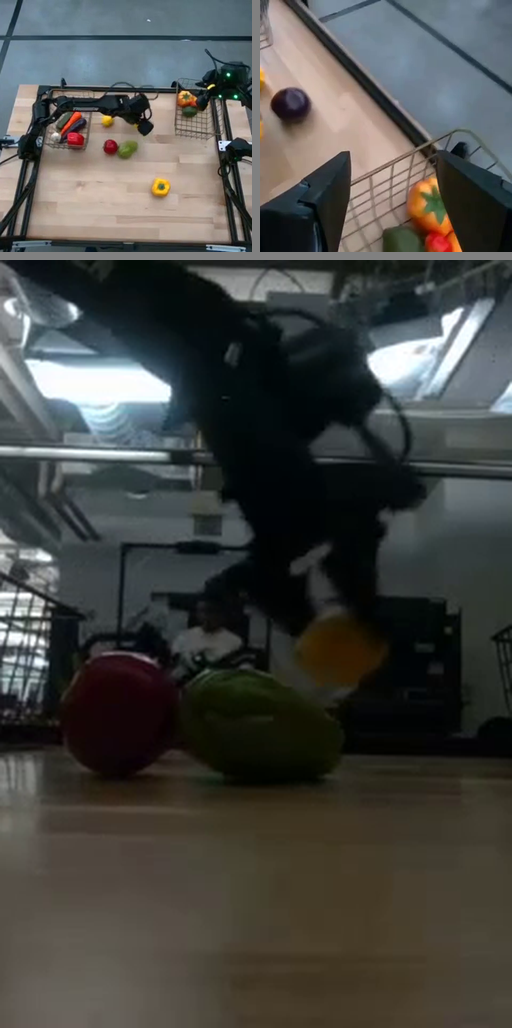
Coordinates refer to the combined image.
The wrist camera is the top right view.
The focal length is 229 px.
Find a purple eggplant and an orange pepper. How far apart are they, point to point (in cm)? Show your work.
Purple eggplant: at (291, 103), depth ≈ 39.0 cm
Orange pepper: at (426, 204), depth ≈ 30.0 cm
Gap across the image ≈ 25.3 cm
Depth gap = 39.0 - 30.0 = 9.0 cm
Distance = √(gap across the image² + depth gap²) = √(25.3² + 9.0²) = 26.9 cm
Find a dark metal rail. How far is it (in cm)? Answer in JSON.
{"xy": [384, 105], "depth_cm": 43.6}
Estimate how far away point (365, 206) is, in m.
0.35
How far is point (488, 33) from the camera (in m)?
1.85
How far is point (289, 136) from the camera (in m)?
0.41
